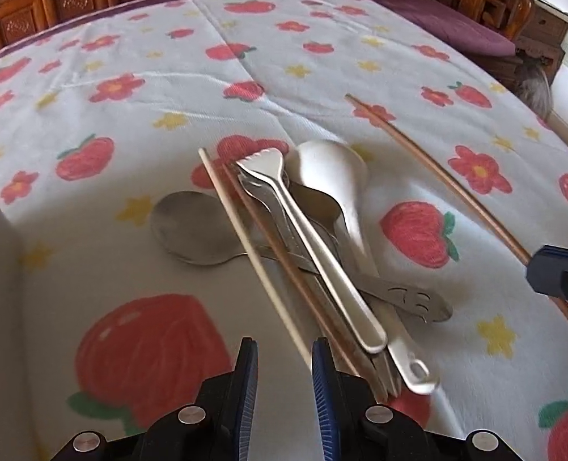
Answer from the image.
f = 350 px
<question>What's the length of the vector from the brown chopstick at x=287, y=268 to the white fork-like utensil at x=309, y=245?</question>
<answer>0.6 inches</answer>
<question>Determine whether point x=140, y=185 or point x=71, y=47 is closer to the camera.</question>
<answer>Point x=140, y=185</answer>
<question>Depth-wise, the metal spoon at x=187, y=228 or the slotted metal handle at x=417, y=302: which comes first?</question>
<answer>The slotted metal handle</answer>
